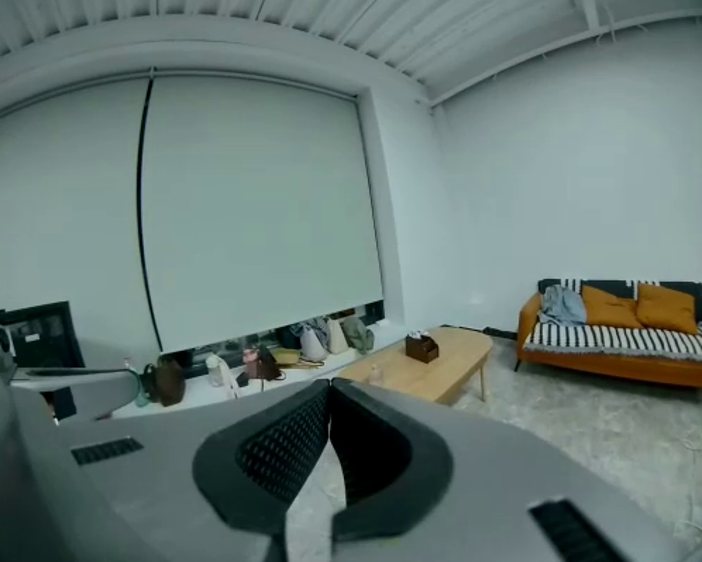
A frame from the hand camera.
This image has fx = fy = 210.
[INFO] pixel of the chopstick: No chopstick in this image
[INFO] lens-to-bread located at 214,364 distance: No bread in view
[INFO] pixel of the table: 446,366
